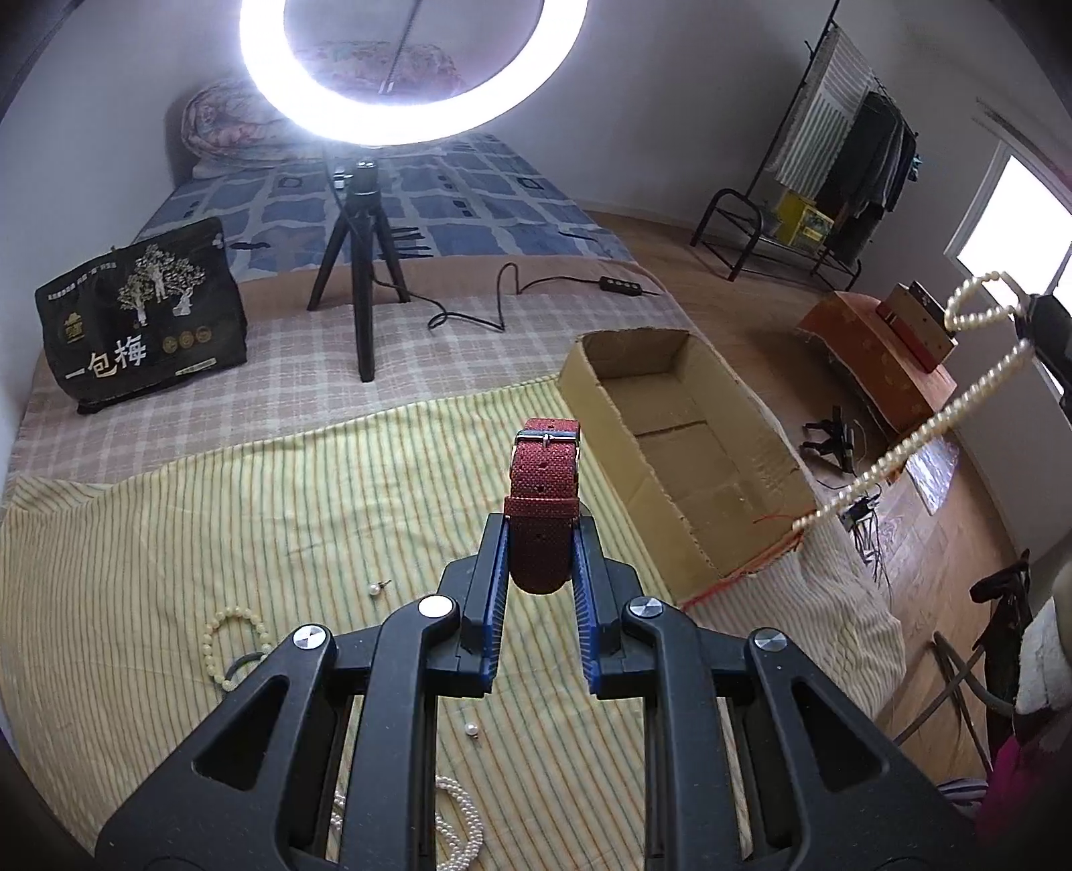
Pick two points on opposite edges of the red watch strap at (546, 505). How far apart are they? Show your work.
Physical size ≈ 2.1 cm
Opposite edges: (504, 505), (579, 506)
Size in the image = √((579 - 504)² + (506 - 505)²) = 75 px
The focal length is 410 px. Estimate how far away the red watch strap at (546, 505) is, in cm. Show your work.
Depth = focal length × physical size / size in the image = 410 × 2.1 / 75 = 11.5 cm
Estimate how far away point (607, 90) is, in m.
1.286
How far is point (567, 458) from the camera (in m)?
0.120
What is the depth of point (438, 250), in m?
0.578
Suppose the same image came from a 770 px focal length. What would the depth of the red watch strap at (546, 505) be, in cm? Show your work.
Depth = focal length × physical size / size in the image = 770 × 2.1 / 75 = 21.6 cm
